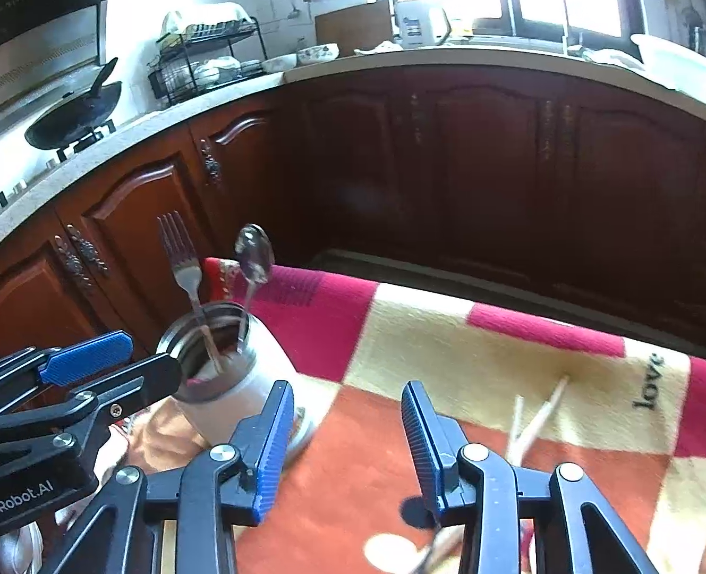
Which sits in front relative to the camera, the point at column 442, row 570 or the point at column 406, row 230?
point at column 442, row 570
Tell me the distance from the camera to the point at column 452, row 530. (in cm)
18.4
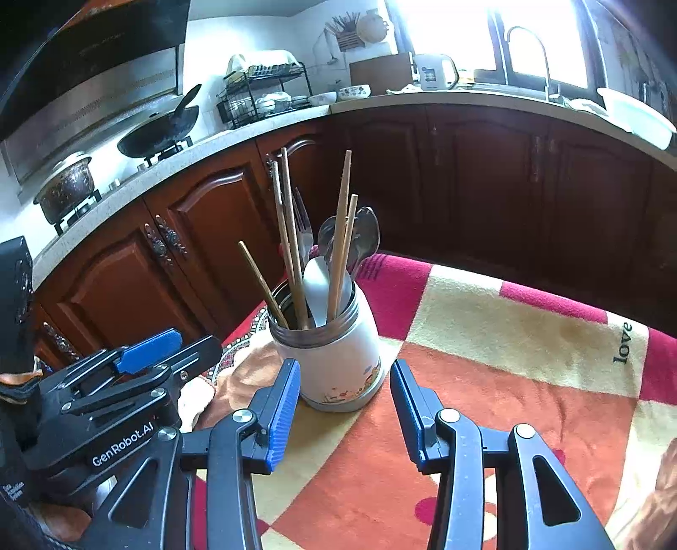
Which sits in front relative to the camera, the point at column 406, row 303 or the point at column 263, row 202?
point at column 406, row 303
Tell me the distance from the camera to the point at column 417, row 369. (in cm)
28.1
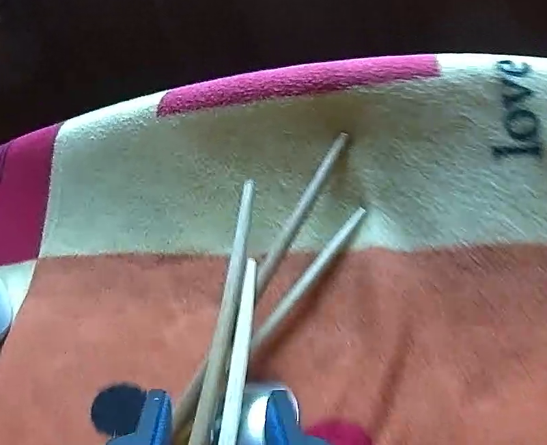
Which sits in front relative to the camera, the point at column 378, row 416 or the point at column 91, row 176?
point at column 378, row 416
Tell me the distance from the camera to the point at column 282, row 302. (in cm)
17.8
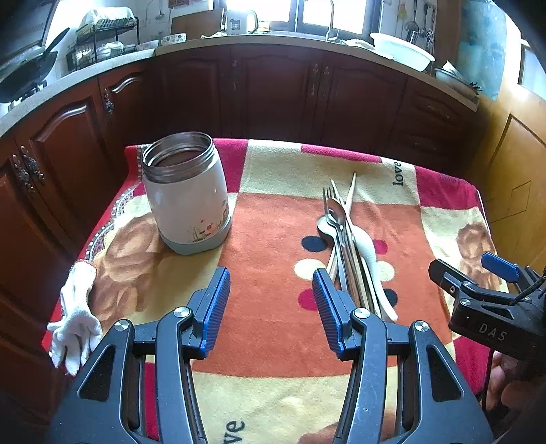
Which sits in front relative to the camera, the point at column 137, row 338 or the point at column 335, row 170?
point at column 137, row 338
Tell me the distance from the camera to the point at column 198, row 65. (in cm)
73.0
